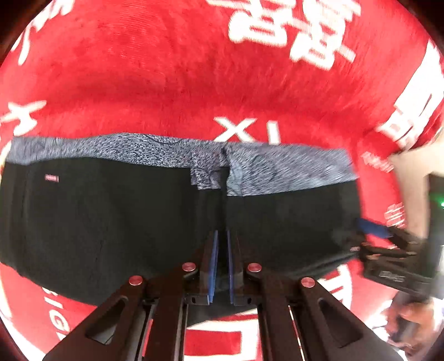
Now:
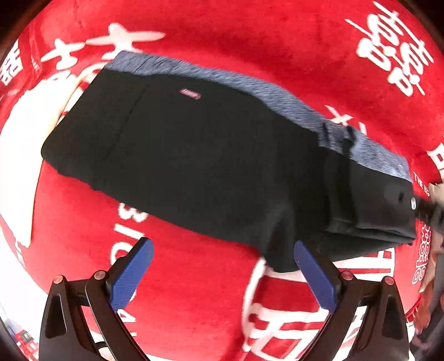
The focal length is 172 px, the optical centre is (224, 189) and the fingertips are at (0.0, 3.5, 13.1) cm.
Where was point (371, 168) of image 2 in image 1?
[270, 193]
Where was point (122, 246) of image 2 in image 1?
[55, 313]
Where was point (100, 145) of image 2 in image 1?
[15, 238]
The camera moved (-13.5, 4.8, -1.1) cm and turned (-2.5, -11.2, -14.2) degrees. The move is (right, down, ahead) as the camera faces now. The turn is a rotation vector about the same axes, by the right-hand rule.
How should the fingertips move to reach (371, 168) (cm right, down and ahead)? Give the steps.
Match in image 1: (270, 193)
Lens distortion: too large to triangulate
Depth by eye ~ 17.7 cm
Right of the camera ~ 21.0 cm
Down from the camera ~ -2.9 cm
From the fingertips = (right, down, depth) - fingertips = (21.0, -2.9, 17.7) - (0.0, 3.5, 13.1) = (21.0, -6.4, 4.6) cm
Between the fingers? no
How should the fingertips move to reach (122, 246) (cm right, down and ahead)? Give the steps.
Match in image 1: (55, 313)
Lens distortion: too large to triangulate
Depth by eye ~ 15.1 cm
Right of the camera ~ -10.8 cm
Down from the camera ~ 6.1 cm
From the fingertips = (right, down, depth) - fingertips = (-10.8, 6.1, 15.1) - (0.0, 3.5, 13.1) = (-10.8, 2.6, 2.0) cm
Between the fingers? no
